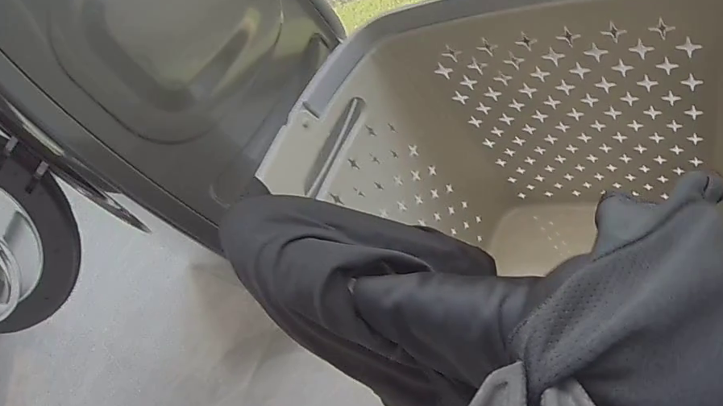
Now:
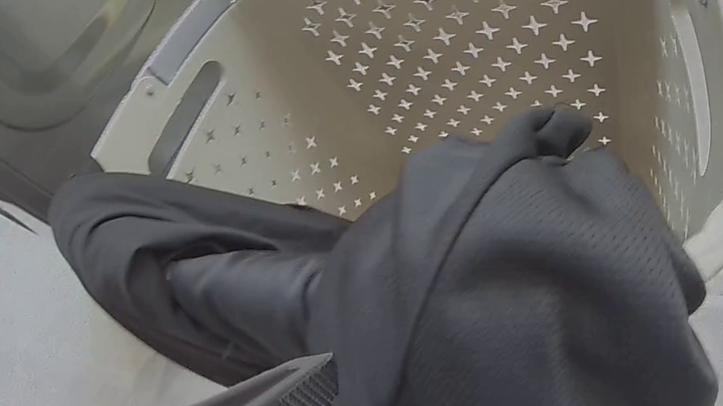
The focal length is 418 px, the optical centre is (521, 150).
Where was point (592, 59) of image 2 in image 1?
[694, 113]
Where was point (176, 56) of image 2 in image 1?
[326, 93]
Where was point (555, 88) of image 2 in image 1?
[658, 135]
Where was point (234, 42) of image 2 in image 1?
[374, 81]
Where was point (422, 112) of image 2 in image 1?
[533, 148]
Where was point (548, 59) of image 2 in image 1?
[655, 111]
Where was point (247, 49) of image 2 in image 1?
[384, 87]
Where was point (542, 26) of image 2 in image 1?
[654, 84]
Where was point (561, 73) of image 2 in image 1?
[665, 123]
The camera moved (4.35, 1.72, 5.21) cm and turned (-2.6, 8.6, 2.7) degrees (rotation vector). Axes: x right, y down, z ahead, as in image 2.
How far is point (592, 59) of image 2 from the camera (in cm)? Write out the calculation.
In image 1: (694, 113)
Lens distortion: too large to triangulate
Estimated depth ≈ 33.8 cm
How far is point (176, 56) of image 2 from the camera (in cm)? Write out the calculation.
In image 1: (326, 93)
Lens distortion: too large to triangulate
Estimated depth ≈ 26.7 cm
